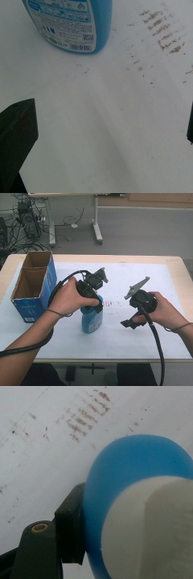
[request] Estimate how far the point at (10, 512) lies from the point at (74, 434) in the physical scene. (Unit: m) Round it.
[reply] 0.13 metres
[request] which is deeper the point at (6, 562) or the point at (10, 512)
[reply] the point at (10, 512)
[request] How far into the scene is the point at (48, 480), counting from the camera? (Unit: m) Round it.
[reply] 0.24 metres
[request] How long would a straight line from the point at (18, 539) to the point at (74, 463) be? (Unit: m) Round it.
[reply] 0.12 metres
[request] Tell me the distance from the viewpoint to the point at (144, 431). (Unit: m) Round it.
[reply] 0.22 metres
